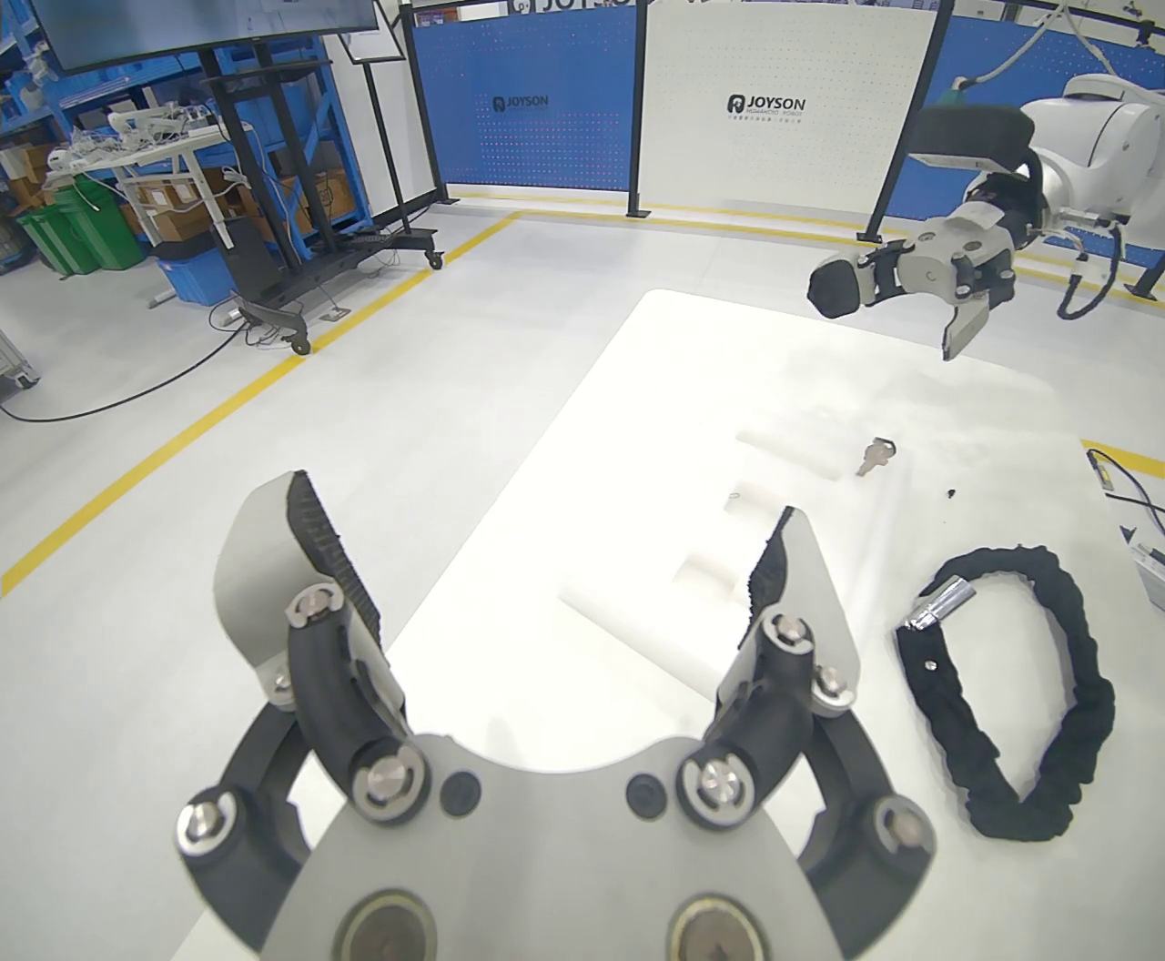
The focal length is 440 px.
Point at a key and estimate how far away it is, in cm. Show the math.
Position in the image: (879, 451)
Endpoints: (859, 475), (889, 440)
Size in the image = sqrt((889 - 859)**2 + (475 - 440)**2) = 46 px
Actual size ~ 4.4 cm
Distance from the camera = focal length * actual size / size in the image = 440 * 4.4 / 46 = 42.1 cm
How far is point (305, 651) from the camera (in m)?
0.071
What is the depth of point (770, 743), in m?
0.066
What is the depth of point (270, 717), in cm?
7.6
